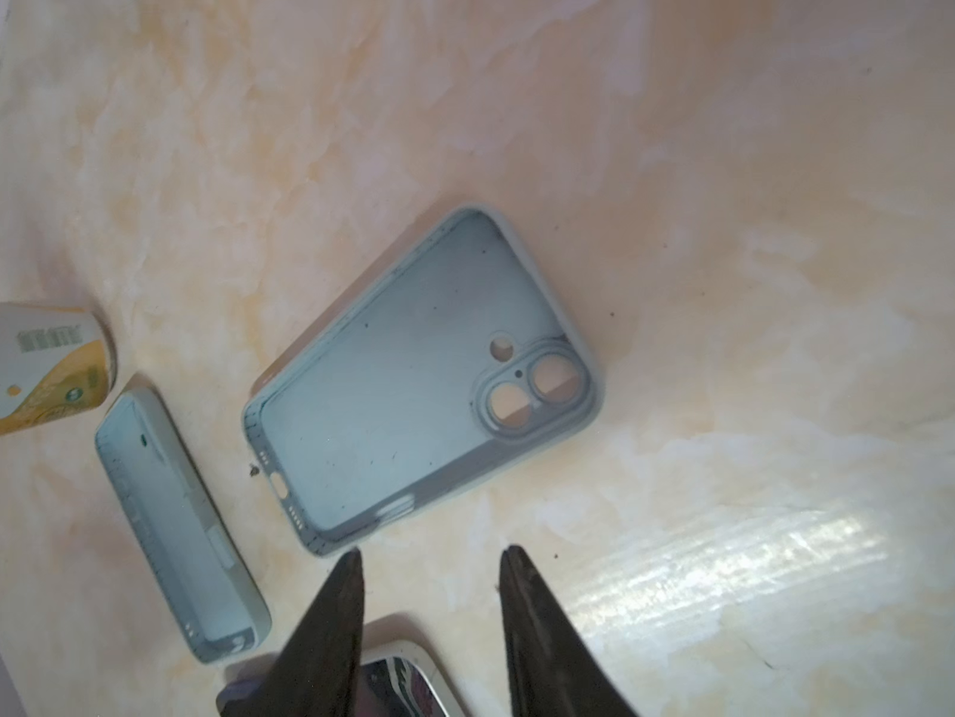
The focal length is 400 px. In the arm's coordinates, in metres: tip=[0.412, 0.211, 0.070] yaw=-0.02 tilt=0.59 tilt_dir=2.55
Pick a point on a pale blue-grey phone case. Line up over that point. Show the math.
Pale blue-grey phone case: at (373, 426)
Spot straight below the gripper: (501, 470)
Offset right in the picture ≈ -0.054 m
Offset up in the picture ≈ 0.006 m
Picture right, in the arm's axes = (cos(yaw), sin(yaw)) = (cos(-0.02), sin(-0.02)) = (1.000, -0.020)
Picture up, in the arm's axes = (-sin(yaw), cos(yaw)) = (0.020, 1.000)
Move = offset right × picture right + offset up × picture up = -0.054 × (1.000, -0.020) + 0.006 × (0.020, 1.000) = (-0.054, 0.007) m
Target = tip + move = (0.412, 0.211) + (-0.054, 0.007) = (0.358, 0.218) m
Distance to move = √((-0.054)² + 0.007²) = 0.054 m
Lined up to begin with (within 0.02 m)? 0.054 ≥ 0.02, so no
